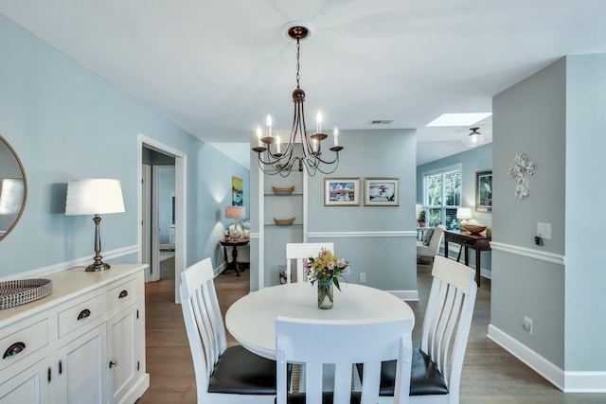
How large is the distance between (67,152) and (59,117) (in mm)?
238

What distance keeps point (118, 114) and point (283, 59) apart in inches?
64.0

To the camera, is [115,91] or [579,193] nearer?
[579,193]

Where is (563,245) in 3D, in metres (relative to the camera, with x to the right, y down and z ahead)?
(1.88, 0.31, 2.07)

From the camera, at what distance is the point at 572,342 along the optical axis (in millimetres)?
2070

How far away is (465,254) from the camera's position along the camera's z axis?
5.62 metres

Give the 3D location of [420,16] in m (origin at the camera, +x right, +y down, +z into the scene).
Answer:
(0.66, -1.04, 1.60)

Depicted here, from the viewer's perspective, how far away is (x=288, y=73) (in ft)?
7.48

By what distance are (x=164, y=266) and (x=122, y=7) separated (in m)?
5.80

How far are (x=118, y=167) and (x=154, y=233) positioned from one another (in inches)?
104

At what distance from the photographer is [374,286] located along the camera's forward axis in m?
4.07

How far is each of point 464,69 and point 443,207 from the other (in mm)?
5289

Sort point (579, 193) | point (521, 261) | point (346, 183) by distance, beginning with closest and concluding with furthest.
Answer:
point (579, 193)
point (521, 261)
point (346, 183)

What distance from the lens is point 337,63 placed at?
2141 mm

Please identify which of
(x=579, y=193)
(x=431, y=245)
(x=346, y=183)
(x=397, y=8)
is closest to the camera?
(x=397, y=8)

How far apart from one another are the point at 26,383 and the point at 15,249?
2.67 ft

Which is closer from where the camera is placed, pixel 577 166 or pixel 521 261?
pixel 577 166

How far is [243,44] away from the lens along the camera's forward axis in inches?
73.8

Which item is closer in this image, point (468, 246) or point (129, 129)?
point (129, 129)

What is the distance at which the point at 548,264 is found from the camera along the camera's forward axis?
2.21m

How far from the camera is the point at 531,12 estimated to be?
5.20 feet

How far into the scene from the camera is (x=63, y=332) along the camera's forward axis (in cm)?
139

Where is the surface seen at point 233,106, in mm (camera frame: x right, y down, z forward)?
(-739, -1015, 3047)
